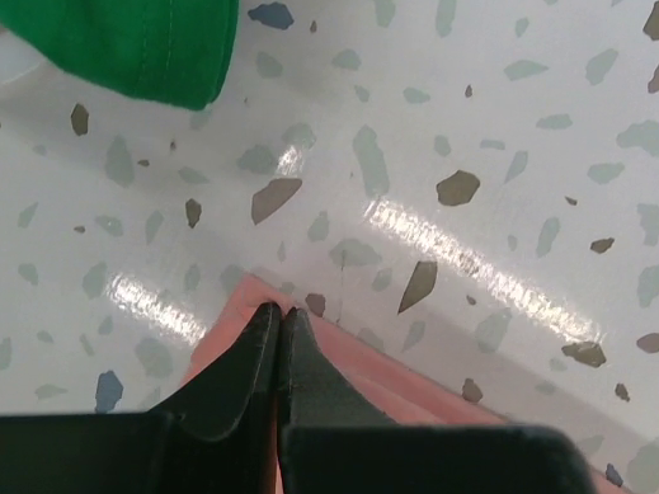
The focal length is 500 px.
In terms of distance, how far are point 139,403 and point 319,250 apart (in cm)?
10.7

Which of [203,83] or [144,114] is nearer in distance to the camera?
[203,83]

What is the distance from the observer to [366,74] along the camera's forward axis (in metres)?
0.21

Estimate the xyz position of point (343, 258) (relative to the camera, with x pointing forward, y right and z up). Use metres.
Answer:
(0.218, 0.006, -0.005)

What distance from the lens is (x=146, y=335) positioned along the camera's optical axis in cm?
22.0

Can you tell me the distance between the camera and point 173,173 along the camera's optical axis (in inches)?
8.49

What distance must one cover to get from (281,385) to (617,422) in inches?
7.74

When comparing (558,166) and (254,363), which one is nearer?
(254,363)

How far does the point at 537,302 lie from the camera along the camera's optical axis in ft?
0.72

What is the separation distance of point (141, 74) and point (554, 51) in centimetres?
17.8

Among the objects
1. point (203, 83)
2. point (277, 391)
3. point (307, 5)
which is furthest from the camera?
point (307, 5)

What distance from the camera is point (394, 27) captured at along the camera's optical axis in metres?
0.21

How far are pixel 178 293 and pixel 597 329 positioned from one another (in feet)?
0.61

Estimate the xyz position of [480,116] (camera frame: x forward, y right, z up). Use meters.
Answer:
(0.214, 0.065, 0.056)

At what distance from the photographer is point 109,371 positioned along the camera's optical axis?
221mm

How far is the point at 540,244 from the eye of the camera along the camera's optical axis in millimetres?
217

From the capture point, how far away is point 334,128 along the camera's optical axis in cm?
21.4

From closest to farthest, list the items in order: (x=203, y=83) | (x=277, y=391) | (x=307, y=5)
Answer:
(x=277, y=391) < (x=203, y=83) < (x=307, y=5)

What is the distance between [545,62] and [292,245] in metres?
0.13

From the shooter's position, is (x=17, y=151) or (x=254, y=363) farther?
(x=17, y=151)

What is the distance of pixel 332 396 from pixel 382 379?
5.75 inches

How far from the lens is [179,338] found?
0.22 m

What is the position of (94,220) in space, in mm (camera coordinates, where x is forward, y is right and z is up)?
(217, -105, 12)
